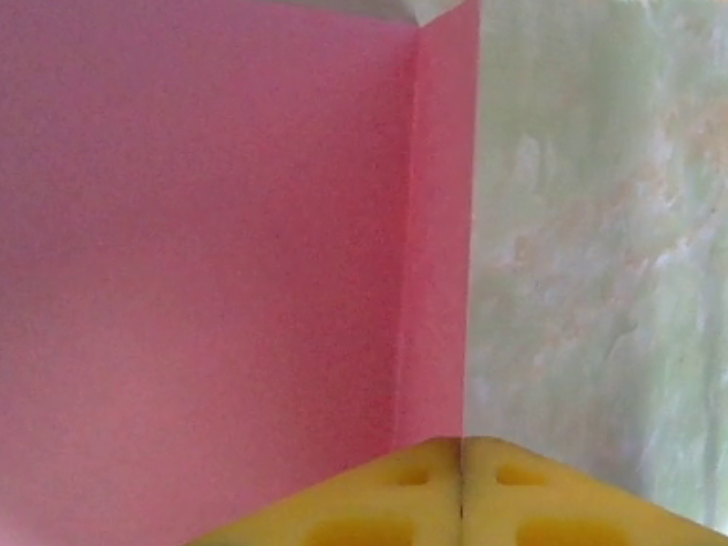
### From where this photo was taken, how far away is the pink paper located at [190, 200]? A rough figure will do.
~13 centimetres

### What side-to-side motion aligns the claw with the pink paper located at [190, 200]? A rough figure will do.
left 5 centimetres

